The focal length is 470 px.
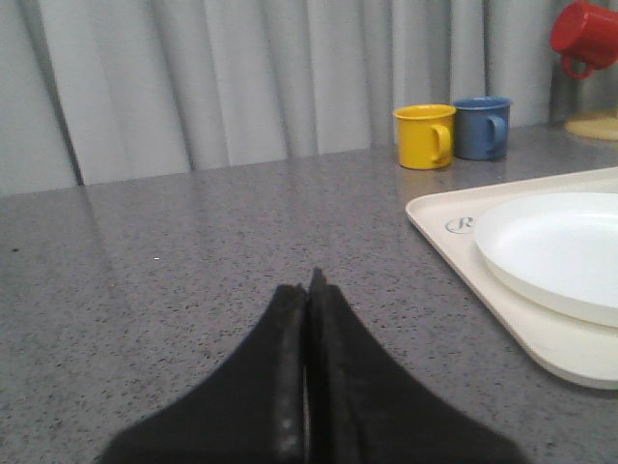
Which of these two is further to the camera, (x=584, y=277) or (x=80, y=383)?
(x=584, y=277)

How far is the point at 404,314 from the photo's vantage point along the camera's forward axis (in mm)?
320

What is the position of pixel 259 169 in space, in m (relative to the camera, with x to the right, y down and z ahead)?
(-0.073, -0.059, 0.687)

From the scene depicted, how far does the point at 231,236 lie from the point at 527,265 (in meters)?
0.269

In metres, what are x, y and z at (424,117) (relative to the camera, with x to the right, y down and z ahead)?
(0.138, -0.112, 0.572)

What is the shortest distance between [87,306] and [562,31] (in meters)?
0.647

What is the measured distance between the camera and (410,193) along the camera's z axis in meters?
0.531

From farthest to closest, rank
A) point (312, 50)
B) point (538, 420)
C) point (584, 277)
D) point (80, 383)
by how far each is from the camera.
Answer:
point (312, 50)
point (584, 277)
point (80, 383)
point (538, 420)

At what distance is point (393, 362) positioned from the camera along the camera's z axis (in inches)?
3.22

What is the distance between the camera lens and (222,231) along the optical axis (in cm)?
48.6

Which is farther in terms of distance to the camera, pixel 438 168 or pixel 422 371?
pixel 438 168

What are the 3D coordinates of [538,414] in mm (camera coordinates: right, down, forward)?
(111, 99, 232)

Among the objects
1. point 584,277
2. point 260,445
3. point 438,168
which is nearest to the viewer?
point 260,445

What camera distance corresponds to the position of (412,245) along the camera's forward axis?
1.355ft

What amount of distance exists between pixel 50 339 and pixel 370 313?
0.226 m

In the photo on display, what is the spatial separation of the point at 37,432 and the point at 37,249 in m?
0.285

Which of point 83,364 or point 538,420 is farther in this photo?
point 83,364

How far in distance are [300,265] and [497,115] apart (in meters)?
0.343

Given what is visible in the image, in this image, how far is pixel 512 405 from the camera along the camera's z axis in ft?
0.784

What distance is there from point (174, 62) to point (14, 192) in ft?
0.955

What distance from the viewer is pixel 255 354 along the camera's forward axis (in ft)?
0.274

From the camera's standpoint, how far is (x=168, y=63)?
0.655m

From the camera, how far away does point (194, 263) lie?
424 mm
